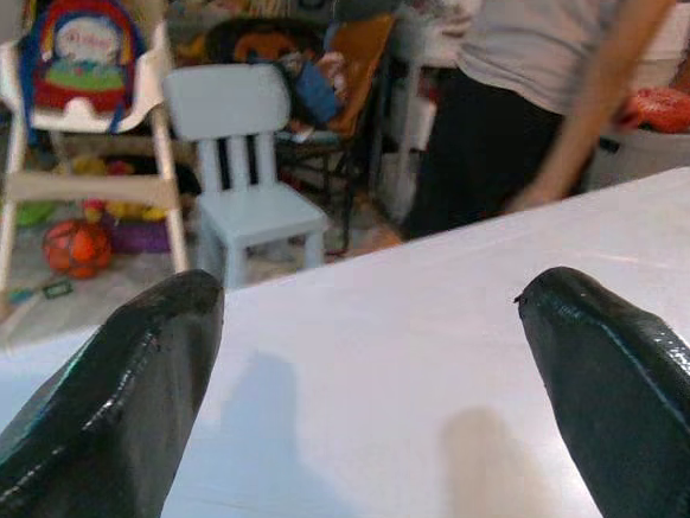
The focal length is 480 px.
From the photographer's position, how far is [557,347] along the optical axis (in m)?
0.089

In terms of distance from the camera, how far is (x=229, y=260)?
1173mm

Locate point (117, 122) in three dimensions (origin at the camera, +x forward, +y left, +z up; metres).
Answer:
(1.101, 0.523, 0.314)

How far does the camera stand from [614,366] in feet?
0.240

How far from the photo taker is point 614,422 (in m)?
0.074

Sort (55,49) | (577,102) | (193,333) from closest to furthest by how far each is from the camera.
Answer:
(193,333) < (577,102) < (55,49)

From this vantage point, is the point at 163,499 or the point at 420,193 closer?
the point at 163,499

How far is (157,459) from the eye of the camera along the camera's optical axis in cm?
7.0

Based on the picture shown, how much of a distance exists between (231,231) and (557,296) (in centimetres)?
112.5

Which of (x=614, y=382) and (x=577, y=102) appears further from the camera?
(x=577, y=102)

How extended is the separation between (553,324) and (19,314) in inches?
56.57

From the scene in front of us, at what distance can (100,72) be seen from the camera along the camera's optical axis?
111.5 cm

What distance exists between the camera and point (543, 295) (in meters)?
0.095

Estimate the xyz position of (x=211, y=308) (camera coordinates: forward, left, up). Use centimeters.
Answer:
(9.3, 2.6, -1.0)

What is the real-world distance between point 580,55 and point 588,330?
3.067 ft

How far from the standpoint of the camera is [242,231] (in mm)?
1174

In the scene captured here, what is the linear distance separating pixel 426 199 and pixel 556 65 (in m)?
0.330

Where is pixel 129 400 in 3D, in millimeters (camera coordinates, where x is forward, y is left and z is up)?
(62, 28, -18)

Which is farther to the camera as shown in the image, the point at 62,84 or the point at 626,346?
the point at 62,84

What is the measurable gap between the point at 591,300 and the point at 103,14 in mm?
1345

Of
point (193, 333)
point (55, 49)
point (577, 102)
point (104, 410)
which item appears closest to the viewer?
point (104, 410)

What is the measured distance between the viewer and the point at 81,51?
3.641ft
